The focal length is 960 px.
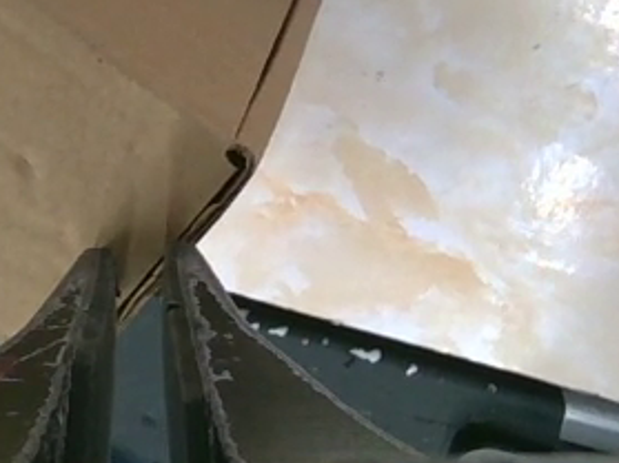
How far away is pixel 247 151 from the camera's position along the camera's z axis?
14.2 centimetres

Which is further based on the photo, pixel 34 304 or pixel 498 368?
pixel 498 368

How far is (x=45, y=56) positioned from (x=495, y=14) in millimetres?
116

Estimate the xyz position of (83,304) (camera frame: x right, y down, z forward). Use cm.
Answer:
(-2.7, 0.9, 11.3)

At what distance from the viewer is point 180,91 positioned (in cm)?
14.0

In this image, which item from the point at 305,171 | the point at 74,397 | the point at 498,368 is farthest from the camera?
the point at 498,368

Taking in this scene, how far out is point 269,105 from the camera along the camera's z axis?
0.155 meters

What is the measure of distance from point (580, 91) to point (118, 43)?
0.121 meters

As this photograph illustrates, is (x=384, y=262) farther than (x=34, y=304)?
Yes

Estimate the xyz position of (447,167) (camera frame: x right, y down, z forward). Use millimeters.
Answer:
(32, -16, 235)

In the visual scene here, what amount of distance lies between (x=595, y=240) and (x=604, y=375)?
3.9 centimetres

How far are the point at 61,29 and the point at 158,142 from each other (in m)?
0.022

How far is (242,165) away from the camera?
14.3 cm

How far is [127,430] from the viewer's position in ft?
0.930

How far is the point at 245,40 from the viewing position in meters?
0.165

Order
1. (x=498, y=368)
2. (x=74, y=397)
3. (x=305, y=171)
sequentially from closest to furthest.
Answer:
(x=74, y=397), (x=305, y=171), (x=498, y=368)

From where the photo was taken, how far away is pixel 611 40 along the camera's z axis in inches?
8.51

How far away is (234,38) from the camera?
0.162 metres

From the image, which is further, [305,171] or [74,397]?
[305,171]

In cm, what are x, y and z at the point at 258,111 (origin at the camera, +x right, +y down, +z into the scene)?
(-0.8, -1.9, 15.1)

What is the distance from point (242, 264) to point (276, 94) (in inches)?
4.01

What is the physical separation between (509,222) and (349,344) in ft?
0.178

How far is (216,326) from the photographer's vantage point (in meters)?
0.108
